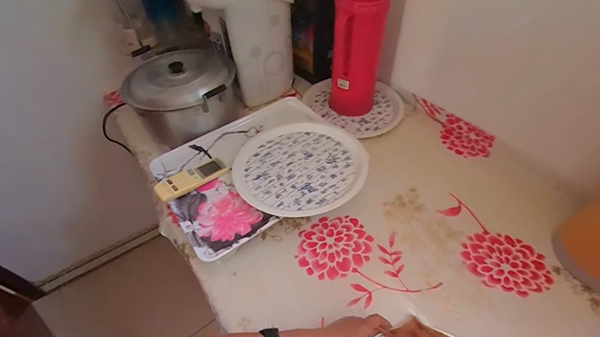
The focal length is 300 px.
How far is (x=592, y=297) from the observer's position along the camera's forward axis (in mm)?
531

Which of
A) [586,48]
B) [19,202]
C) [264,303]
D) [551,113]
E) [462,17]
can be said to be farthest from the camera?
[19,202]

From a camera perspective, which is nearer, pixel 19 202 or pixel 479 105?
pixel 479 105

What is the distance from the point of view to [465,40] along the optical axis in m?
0.770

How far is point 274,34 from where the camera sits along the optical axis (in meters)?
0.823

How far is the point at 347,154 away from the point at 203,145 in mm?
363

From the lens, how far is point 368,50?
759mm

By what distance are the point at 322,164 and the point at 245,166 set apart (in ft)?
0.584

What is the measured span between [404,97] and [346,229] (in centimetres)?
49.6

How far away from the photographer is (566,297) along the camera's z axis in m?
0.533

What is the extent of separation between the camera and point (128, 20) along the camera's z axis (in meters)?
0.794

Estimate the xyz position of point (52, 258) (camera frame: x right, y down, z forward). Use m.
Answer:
(-1.103, 0.400, 1.331)

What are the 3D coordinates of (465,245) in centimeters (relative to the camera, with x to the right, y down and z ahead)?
(32.9, 15.4, 59.6)

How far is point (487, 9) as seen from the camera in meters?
0.721

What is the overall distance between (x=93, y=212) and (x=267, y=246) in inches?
45.83

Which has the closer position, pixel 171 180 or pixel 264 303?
pixel 264 303

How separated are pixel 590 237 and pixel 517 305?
0.553ft

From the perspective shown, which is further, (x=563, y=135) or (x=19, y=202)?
(x=19, y=202)

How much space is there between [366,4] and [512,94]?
1.359 feet

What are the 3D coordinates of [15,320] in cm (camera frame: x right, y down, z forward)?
(-112.3, 60.1, 117.9)

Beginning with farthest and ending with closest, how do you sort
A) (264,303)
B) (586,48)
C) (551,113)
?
(551,113) > (586,48) > (264,303)

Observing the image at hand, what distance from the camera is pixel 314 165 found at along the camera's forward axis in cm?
67.7

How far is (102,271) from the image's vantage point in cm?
147.7
